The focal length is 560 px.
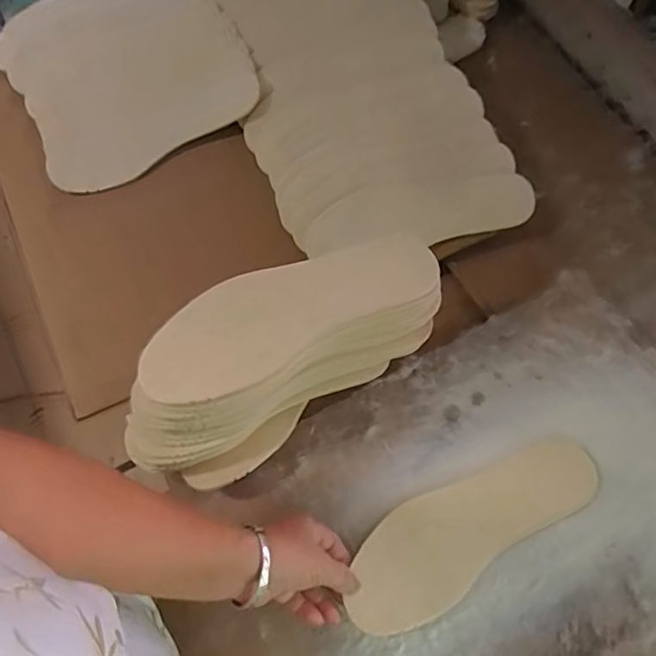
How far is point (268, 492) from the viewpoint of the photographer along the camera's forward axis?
22.25 inches

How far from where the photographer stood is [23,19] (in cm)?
74.6

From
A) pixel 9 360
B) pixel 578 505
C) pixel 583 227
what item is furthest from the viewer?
pixel 9 360

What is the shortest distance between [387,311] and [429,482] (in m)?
0.18

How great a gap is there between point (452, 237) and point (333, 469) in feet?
0.97

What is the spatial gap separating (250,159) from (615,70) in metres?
0.50

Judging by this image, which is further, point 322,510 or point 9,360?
point 9,360

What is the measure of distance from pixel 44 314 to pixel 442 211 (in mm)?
578

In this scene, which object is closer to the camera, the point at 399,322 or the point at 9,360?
the point at 399,322

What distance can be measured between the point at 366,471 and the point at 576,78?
0.64 m

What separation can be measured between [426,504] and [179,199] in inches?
18.83

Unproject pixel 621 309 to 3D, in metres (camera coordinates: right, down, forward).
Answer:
(0.330, -0.021, 0.630)

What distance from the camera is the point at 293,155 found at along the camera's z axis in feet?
2.13

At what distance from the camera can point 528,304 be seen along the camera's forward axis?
61.7cm

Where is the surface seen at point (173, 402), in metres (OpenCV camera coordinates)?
(-0.125, 0.060, 0.451)

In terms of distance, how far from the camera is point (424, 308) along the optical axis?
503mm

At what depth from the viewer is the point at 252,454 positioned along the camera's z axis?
0.55 metres

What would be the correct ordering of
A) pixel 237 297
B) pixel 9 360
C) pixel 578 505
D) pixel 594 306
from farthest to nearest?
pixel 9 360
pixel 594 306
pixel 578 505
pixel 237 297

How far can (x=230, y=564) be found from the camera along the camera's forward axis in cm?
41.0

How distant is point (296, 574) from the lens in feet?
1.45

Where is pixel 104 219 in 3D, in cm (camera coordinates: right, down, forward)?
(-29.3, -14.3, 73.3)

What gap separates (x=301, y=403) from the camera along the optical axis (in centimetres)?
54.7

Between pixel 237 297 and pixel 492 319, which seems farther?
pixel 492 319
